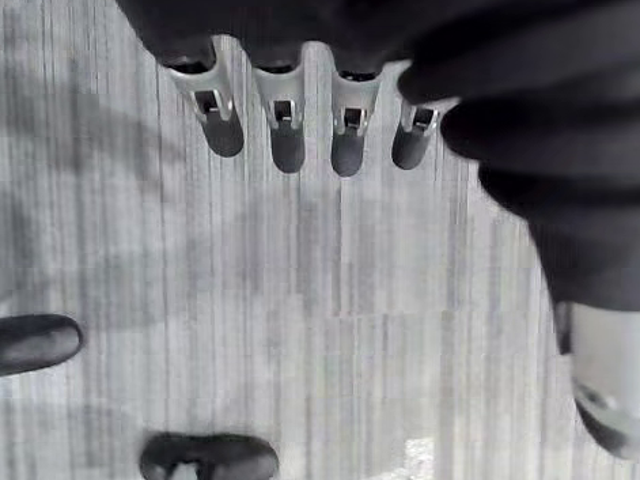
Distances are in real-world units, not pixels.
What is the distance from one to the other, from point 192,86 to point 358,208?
51.5 cm

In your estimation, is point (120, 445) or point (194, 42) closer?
point (194, 42)

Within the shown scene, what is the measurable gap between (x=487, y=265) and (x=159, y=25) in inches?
28.28

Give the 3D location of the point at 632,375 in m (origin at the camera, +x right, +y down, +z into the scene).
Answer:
(0.063, 0.028, 0.084)

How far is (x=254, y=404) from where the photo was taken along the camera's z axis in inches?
23.15

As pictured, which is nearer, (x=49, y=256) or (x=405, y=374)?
(x=49, y=256)

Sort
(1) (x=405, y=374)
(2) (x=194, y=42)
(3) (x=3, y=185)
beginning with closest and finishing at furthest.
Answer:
(2) (x=194, y=42)
(3) (x=3, y=185)
(1) (x=405, y=374)

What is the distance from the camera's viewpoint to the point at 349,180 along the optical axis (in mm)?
640

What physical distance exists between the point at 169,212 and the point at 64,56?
216 millimetres

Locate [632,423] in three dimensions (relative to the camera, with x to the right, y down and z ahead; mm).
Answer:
(73, 43, 96)

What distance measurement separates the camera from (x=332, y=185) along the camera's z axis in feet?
2.069

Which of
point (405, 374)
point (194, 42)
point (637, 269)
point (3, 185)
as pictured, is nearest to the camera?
point (637, 269)

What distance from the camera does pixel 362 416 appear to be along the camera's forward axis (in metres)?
0.642

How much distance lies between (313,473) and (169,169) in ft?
1.577

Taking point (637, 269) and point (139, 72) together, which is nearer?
point (637, 269)

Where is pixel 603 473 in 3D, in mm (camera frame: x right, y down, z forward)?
(579, 477, 828)

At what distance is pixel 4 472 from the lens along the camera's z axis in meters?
0.493

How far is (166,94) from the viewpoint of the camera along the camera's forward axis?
563 mm

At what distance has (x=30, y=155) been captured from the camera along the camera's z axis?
1.690 ft

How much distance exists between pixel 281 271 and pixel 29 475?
15.59 inches

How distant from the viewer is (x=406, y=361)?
670 millimetres

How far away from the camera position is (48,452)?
50.8 cm

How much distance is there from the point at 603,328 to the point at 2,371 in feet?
1.947
